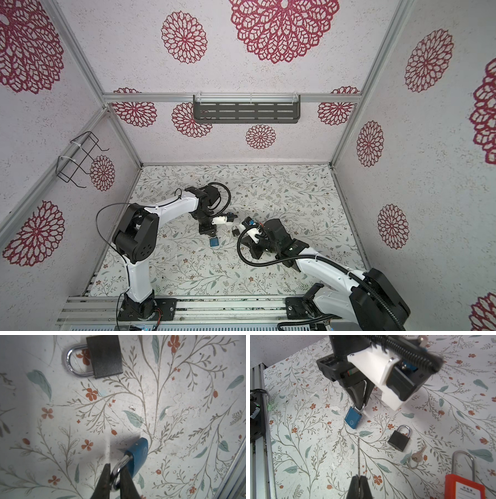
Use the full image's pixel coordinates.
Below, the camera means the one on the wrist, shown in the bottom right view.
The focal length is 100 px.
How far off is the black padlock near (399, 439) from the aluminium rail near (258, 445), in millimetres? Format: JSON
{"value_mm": 351}

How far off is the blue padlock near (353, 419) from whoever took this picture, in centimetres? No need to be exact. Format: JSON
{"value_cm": 23}

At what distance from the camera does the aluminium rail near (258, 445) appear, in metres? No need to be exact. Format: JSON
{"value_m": 0.27}

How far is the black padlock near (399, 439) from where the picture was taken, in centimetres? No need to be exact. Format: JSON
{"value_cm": 20}

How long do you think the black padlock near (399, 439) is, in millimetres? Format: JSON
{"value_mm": 54}

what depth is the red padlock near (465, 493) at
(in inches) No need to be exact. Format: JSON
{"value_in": 6}

